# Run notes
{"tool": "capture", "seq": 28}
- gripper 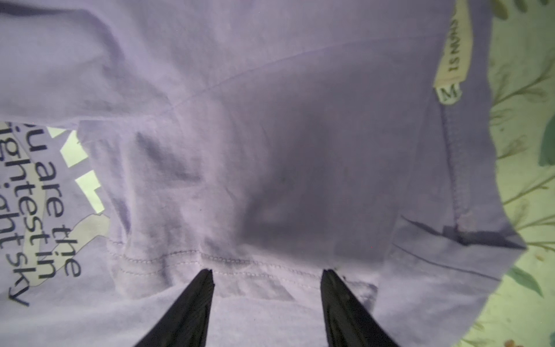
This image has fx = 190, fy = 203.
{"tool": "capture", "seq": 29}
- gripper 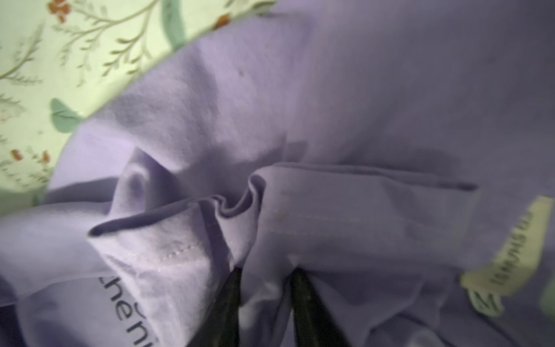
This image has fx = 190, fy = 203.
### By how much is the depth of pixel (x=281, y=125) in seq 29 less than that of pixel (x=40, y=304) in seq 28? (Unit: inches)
2.1

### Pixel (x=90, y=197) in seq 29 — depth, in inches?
4.5

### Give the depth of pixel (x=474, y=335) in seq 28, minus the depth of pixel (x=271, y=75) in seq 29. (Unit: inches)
1.2

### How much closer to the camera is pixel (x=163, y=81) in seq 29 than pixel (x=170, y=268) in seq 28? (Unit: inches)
1.0

